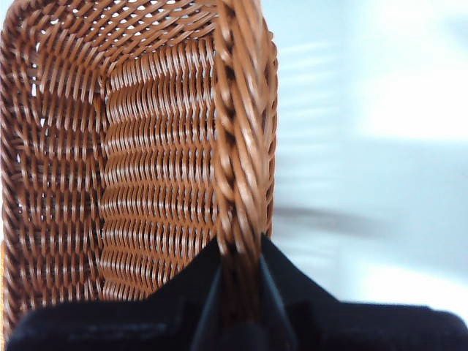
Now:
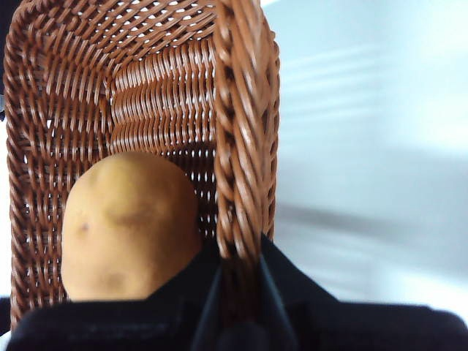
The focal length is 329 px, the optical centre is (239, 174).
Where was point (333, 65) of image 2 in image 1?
hidden
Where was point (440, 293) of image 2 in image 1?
[335, 243]
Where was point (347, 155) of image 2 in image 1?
hidden
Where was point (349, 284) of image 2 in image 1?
hidden
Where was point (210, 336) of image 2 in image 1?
on the gripper
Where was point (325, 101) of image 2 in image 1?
hidden
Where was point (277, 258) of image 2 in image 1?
on the gripper
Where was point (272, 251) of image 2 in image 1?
on the gripper
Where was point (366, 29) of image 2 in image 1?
out of view
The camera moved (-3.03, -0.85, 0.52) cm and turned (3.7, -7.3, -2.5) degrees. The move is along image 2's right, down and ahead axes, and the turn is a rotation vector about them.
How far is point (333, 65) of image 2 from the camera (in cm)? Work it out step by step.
Same point in image 1: hidden, so can't triangulate
Depth ≈ 24.8 cm
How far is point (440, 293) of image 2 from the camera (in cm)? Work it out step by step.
Same point in image 1: (335, 243)
Lens distortion: small
With the camera's turn undone = (335, 243) rotated by (-3.7, 7.3, 2.5) degrees = (381, 275)
Disparity in x = 381 - 440 = -59 px
Pixels from centre = 381 - 239 = 142 px
Depth = (focal length * move right - pixels from centre * move ahead) / disparity = (329 * (-3.03) - 142 * 0.52) / (-59) = (-996.87 - 73.84) / (-59) = -1070.71 / (-59) = 18.1 cm
